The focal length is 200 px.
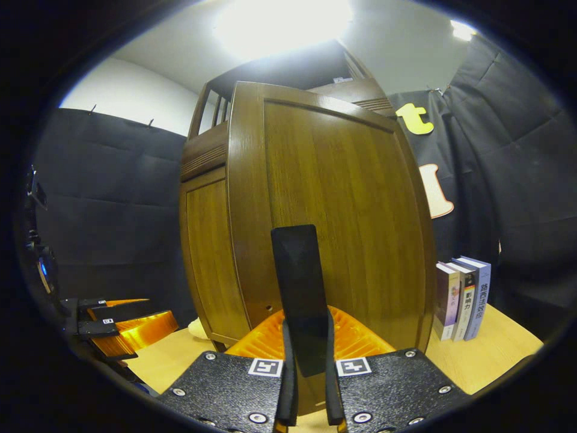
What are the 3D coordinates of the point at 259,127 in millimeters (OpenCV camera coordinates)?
(-31, -100, 173)

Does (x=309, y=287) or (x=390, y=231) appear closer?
(x=309, y=287)

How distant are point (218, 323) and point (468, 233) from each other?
105.7 centimetres

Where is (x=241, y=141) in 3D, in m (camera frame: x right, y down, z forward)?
(-0.046, -0.080, 0.165)

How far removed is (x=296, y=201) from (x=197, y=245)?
1.130 ft

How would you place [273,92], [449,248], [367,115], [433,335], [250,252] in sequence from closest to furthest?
[250,252], [273,92], [367,115], [433,335], [449,248]

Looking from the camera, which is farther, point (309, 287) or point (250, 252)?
point (250, 252)

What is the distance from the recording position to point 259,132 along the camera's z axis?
0.17m

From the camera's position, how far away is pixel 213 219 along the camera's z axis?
1.330 feet

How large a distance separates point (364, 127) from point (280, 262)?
0.23 m

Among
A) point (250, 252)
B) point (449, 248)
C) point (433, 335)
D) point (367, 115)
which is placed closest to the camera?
point (250, 252)

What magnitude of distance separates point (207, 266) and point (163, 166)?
1.13m

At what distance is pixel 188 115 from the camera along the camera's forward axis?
58.01 inches

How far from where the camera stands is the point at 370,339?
0.08 metres

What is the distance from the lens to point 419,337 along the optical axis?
20.9cm

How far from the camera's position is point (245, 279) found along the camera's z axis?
0.15 m

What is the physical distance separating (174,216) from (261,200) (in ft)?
4.06

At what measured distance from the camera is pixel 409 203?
23.2 centimetres

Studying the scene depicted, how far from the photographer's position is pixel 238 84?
0.17 metres

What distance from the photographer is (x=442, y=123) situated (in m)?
0.69

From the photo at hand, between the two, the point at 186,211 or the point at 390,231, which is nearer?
the point at 390,231

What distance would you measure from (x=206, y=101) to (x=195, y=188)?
47.8 centimetres

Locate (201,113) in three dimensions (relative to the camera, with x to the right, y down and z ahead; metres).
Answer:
(-0.333, -0.427, 0.567)
